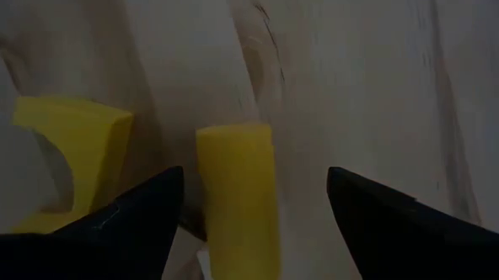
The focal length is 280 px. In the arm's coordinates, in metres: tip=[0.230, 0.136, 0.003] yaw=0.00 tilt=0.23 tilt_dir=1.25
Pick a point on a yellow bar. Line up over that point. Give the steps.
Yellow bar: at (238, 201)
Where the gripper would land: (258, 176)
Error right in the image ≈ -0.009 m
Error up in the image ≈ -0.005 m
Image right, in the arm's axes = (cos(yaw), sin(yaw)) = (cos(0.00), sin(0.00)) = (1.000, 0.000)
Image up, in the arm's axes = (-sin(yaw), cos(yaw)) = (0.000, 1.000)
Move = error right × image right + error up × image up = -0.009 × (1.000, 0.000) + (-0.005) × (0.000, 1.000) = (-0.009, -0.005) m
Target = tip + move = (0.230, 0.136) + (-0.009, -0.005) = (0.221, 0.131) m
Length of the move = √((-0.009)² + (-0.005)²) = 0.010 m
Lined up before the move (within 0.02 m)? 0.010 < 0.02, so yes
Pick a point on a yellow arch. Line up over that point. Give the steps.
Yellow arch: at (88, 155)
Where the gripper would land: (258, 176)
Error right in the image ≈ -0.057 m
Error up in the image ≈ 0.013 m
Image right, in the arm's axes = (cos(yaw), sin(yaw)) = (cos(0.00), sin(0.00)) = (1.000, 0.000)
Image up, in the arm's axes = (-sin(yaw), cos(yaw)) = (0.000, 1.000)
Move = error right × image right + error up × image up = -0.057 × (1.000, 0.000) + 0.013 × (0.000, 1.000) = (-0.057, 0.013) m
Target = tip + move = (0.230, 0.136) + (-0.057, 0.013) = (0.173, 0.149) m
Length of the move = √((-0.057)² + 0.013²) = 0.058 m
Lined up before the move (within 0.02 m)? 0.058 ≥ 0.02, so no
